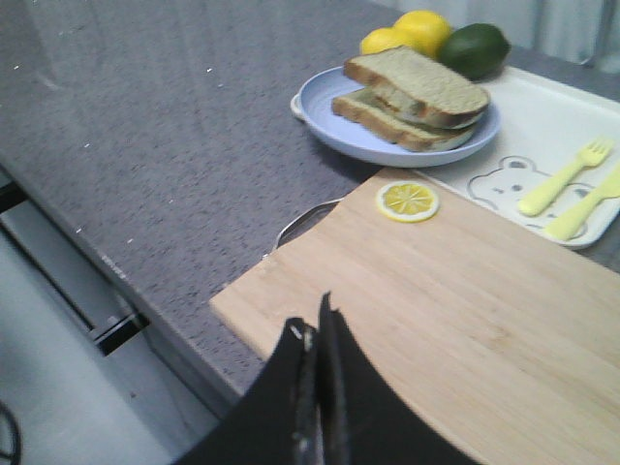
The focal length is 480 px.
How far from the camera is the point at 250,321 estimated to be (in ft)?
1.184

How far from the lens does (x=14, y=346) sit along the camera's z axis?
1.405 meters

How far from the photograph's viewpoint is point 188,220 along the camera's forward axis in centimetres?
46.8

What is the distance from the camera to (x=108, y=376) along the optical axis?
4.345ft

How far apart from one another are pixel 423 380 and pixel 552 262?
15.9cm

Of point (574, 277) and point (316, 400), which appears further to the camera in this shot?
point (574, 277)

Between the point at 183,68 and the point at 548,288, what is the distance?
1.864 ft

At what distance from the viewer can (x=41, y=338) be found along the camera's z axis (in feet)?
4.659

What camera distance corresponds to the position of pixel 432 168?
511 millimetres

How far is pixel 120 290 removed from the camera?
43.7 centimetres

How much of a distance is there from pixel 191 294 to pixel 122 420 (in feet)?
3.334

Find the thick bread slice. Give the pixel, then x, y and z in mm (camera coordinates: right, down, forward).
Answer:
[416,82], at (115, -146, 505)

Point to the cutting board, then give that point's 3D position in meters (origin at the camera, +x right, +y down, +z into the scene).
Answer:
(464, 281), at (0.125, 0.048, 0.380)

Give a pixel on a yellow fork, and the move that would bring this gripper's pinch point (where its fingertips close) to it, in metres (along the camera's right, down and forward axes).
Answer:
[562,179], offset (0.249, -0.073, 0.359)

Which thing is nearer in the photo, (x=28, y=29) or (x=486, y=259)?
(x=486, y=259)

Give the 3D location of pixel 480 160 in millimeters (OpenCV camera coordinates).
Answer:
(186, -66, 516)

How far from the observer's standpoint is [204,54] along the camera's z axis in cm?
73.5

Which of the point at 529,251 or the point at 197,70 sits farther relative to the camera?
the point at 197,70

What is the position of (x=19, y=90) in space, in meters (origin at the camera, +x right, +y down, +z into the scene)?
(-0.401, -0.183, 0.673)

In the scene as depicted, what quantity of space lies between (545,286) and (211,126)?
40.8 cm
